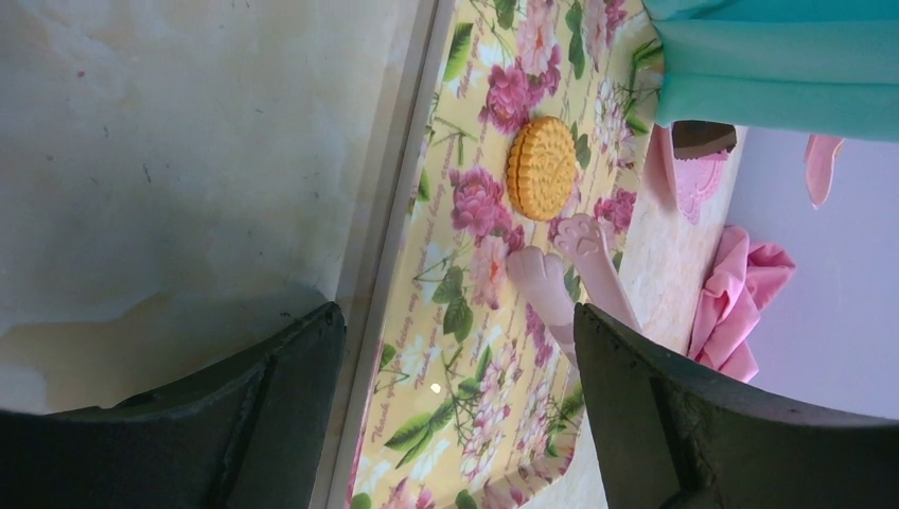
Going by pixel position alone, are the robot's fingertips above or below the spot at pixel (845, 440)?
above

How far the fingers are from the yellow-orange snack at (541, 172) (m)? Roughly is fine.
around 0.09 m

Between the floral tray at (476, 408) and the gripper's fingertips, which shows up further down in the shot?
the floral tray at (476, 408)

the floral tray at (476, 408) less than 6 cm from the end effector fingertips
no

